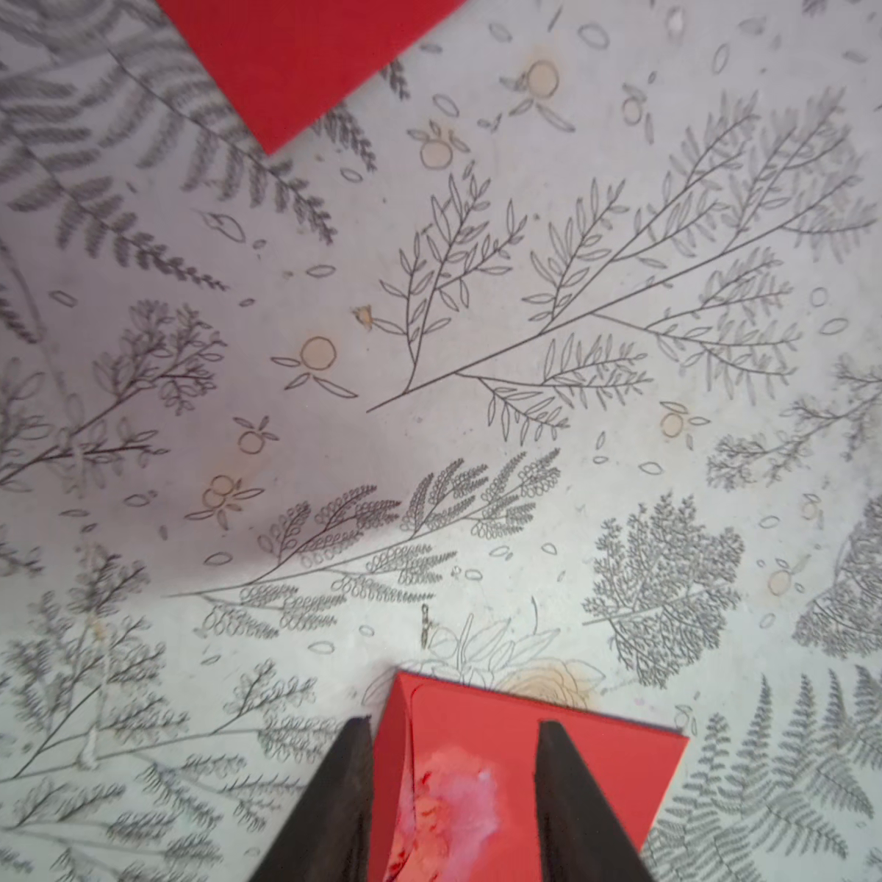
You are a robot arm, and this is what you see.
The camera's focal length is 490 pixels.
<question>how much the gripper must go left-right, up-down and front-back for touching the red envelope at (456,739)? Measure in millimetres. No need to be exact. Reply in plain English.</question>
<answer>3 millimetres to the left, 55 millimetres down and 38 millimetres forward to get there.</answer>
